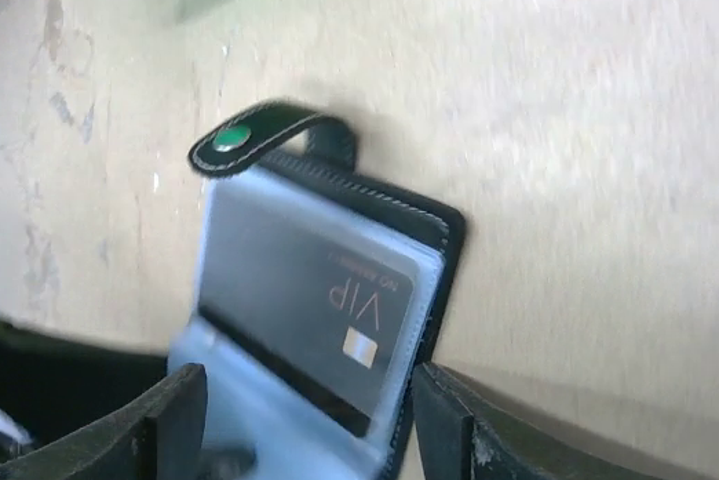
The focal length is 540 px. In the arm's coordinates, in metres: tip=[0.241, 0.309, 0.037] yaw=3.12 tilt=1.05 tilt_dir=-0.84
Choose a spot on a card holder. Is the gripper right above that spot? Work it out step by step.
Card holder: at (327, 268)
Going straight down, the gripper lands at: (354, 363)
Error right in the picture ≈ -0.011 m
Error up in the picture ≈ 0.027 m
Picture right, in the arm's axes = (cos(yaw), sin(yaw)) = (cos(3.12), sin(3.12)) = (-1.000, 0.022)
Picture up, in the arm's axes = (-sin(yaw), cos(yaw)) = (-0.022, -1.000)
Move = error right × picture right + error up × picture up = -0.011 × (-1.000, 0.022) + 0.027 × (-0.022, -1.000) = (0.010, -0.027) m
Target = tip + move = (0.241, 0.309) + (0.010, -0.027) = (0.251, 0.282) m
Length of the move = √(0.010² + (-0.027)²) = 0.029 m
Lined up (within 0.02 m)? 0.029 ≥ 0.02, so no
